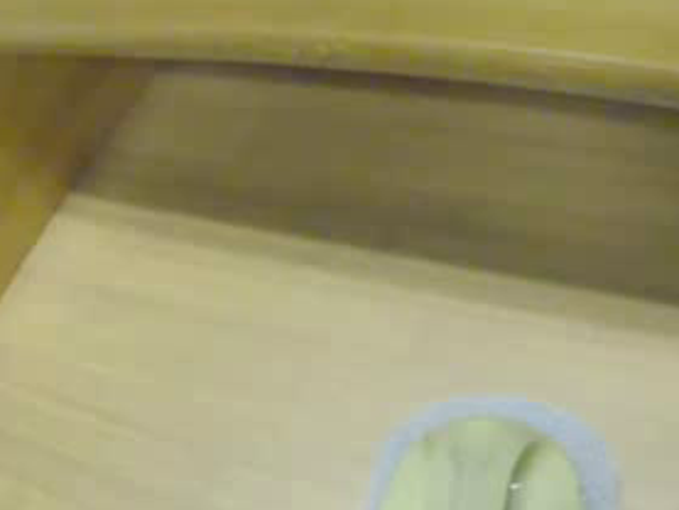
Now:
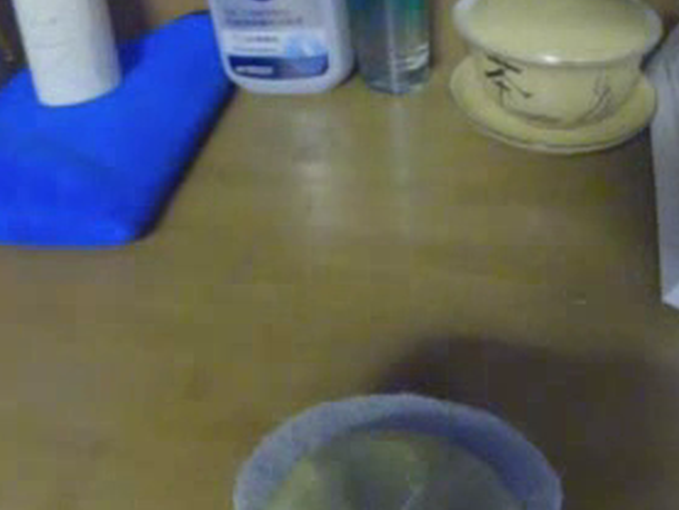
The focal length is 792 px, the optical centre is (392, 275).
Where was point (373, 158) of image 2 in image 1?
out of view
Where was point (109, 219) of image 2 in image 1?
out of view
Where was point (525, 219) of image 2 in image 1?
out of view
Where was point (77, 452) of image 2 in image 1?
out of view
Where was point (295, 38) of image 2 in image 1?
out of view
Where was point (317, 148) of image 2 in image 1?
out of view
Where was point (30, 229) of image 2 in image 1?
out of view
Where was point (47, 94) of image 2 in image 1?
out of view
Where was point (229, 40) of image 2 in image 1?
out of view
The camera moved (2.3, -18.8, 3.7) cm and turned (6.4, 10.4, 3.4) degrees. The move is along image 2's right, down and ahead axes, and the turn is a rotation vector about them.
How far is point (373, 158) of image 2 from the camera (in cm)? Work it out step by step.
Same point in image 1: out of view, so can't triangulate
Estimated depth ≈ 32.3 cm
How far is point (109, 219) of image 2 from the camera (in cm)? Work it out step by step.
Same point in image 1: out of view, so can't triangulate
Estimated depth ≈ 29.1 cm
